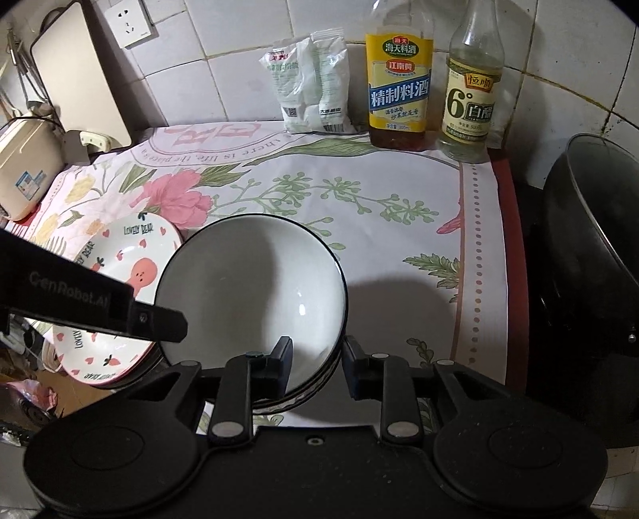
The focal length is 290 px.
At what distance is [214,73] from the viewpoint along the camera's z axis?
0.371 metres

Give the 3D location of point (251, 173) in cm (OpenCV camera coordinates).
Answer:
(-8.3, -13.5, 36.8)

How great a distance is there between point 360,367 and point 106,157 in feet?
2.223

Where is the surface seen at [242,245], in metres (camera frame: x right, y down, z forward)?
(-0.045, -0.020, 0.181)

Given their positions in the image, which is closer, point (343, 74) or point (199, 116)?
point (343, 74)

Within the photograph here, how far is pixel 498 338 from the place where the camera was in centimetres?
22.8

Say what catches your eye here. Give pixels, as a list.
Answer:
- cutting board [76,76]
- beige appliance [24,168]

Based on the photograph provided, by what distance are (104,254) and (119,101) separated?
13.65 inches

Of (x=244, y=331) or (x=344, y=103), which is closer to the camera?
(x=244, y=331)

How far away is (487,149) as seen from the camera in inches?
13.41

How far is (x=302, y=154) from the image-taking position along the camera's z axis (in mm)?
370

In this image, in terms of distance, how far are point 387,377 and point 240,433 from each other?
1.82 inches

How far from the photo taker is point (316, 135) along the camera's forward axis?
1.273 ft

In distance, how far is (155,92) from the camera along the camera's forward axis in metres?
0.418

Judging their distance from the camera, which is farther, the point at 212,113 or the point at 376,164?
the point at 212,113

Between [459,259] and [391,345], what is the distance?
112 mm

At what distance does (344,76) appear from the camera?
31.2cm

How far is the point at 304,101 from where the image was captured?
341 millimetres
